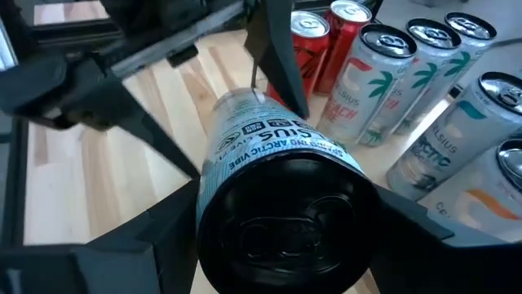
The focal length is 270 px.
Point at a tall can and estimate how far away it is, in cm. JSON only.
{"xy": [379, 60], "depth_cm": 23.2}
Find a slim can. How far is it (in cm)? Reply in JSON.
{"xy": [437, 39], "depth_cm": 25.7}
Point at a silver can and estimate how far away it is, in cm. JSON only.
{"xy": [477, 32], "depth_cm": 27.7}
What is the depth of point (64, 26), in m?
0.498
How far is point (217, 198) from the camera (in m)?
0.074
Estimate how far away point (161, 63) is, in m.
0.496
